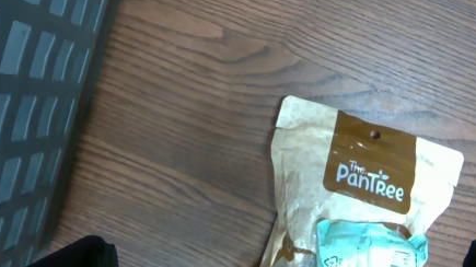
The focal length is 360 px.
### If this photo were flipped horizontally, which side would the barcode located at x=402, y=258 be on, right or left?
left

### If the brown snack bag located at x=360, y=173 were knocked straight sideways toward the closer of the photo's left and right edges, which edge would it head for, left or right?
right

